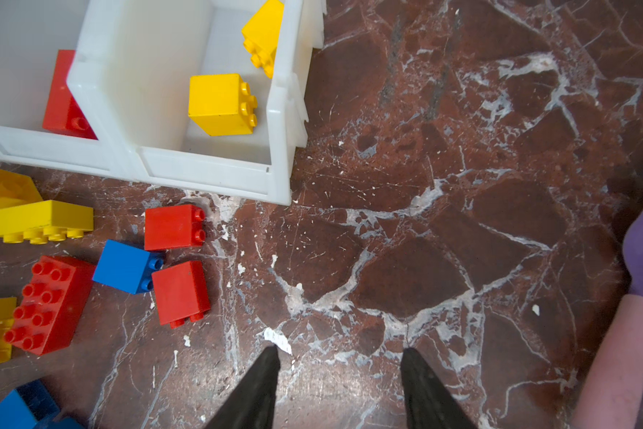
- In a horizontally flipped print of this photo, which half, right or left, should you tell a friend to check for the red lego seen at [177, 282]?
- Right
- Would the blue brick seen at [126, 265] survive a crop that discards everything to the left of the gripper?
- No
